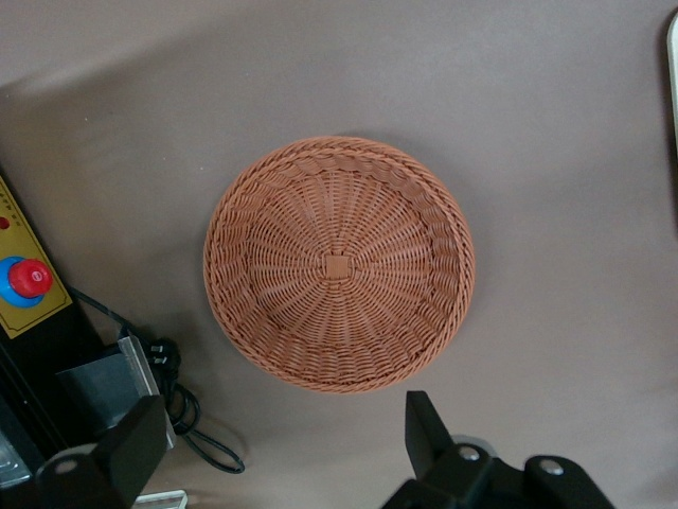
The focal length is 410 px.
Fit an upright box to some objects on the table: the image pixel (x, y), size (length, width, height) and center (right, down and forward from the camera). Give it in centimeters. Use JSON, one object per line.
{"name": "round wicker basket", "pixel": [333, 264], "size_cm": [28.2, 28.0, 5.9], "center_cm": [0.0, 1.7, 46.6]}

